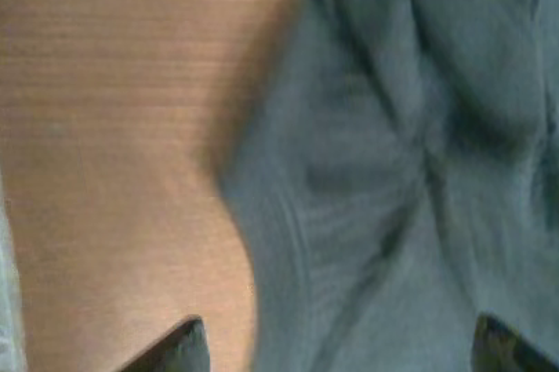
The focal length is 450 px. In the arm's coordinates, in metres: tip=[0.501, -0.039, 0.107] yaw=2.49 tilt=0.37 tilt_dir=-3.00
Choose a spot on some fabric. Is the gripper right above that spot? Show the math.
Fabric: at (463, 182)
Going straight down, the gripper lands at: (276, 206)
Error right in the image ≈ 0.096 m
Error up in the image ≈ 0.008 m
Image right, in the arm's axes = (cos(yaw), sin(yaw)) = (cos(2.49), sin(2.49)) = (-0.795, 0.606)
Image up, in the arm's axes = (-sin(yaw), cos(yaw)) = (-0.606, -0.795)
Move = error right · image right + error up · image up = 0.096 · (-0.795, 0.606) + 0.008 · (-0.606, -0.795) = (-0.081, 0.052) m
Target = tip + move = (0.501, -0.039) + (-0.081, 0.052) = (0.420, 0.013) m
Length of the move = √((-0.081)² + 0.052²) = 0.096 m
Lined up (within 0.02 m)? 0.096 ≥ 0.02, so no
